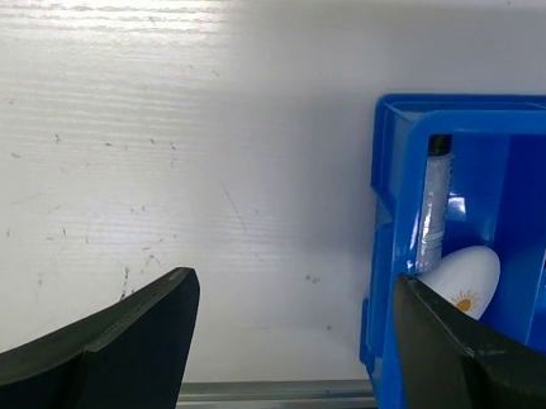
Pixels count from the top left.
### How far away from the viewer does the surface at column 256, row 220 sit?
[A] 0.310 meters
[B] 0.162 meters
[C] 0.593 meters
A

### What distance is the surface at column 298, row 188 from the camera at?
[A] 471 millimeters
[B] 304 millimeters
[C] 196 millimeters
B

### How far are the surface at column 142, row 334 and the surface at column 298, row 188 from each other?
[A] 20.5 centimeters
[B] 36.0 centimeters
A

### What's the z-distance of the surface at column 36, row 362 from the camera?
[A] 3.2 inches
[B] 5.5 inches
A

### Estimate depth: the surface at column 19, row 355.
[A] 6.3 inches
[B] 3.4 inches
B

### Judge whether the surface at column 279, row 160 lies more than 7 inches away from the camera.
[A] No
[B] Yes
B

